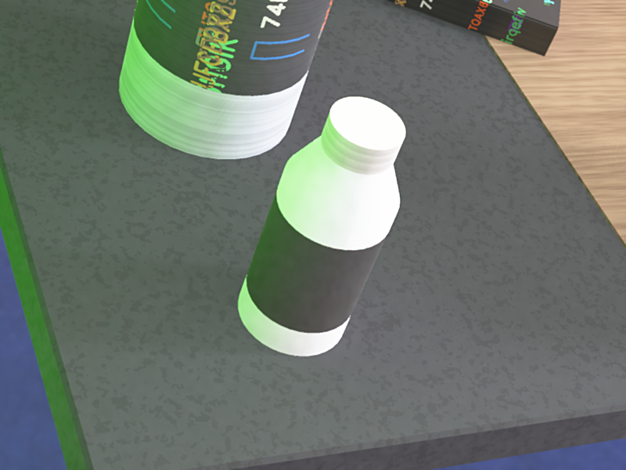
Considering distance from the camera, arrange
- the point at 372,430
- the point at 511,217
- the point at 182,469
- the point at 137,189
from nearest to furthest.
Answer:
the point at 182,469, the point at 372,430, the point at 137,189, the point at 511,217

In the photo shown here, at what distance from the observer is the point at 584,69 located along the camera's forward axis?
77.9 centimetres

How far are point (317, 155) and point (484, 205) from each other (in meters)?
0.18

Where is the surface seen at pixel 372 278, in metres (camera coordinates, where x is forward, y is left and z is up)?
(0.605, -0.027, -0.020)

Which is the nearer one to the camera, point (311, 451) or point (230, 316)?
point (311, 451)

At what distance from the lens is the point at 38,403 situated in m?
1.57

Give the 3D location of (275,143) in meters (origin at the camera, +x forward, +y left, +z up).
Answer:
(0.651, 0.019, 0.045)

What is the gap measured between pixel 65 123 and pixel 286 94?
10.5cm

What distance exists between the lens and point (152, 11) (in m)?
0.60

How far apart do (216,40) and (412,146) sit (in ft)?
0.47

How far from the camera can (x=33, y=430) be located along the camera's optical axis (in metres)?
1.54

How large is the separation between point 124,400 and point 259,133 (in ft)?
0.55

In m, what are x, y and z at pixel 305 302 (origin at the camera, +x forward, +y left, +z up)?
(0.536, 0.003, -0.028)

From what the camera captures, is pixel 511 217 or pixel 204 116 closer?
pixel 204 116

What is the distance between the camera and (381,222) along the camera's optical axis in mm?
514

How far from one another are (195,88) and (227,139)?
0.03m

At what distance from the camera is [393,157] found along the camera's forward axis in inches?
19.76

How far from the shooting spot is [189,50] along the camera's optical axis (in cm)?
59.3

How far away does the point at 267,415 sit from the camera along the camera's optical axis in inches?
20.94

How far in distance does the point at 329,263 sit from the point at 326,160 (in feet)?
0.14

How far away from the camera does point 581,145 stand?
72.4 cm

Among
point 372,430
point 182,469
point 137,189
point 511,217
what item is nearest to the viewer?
point 182,469
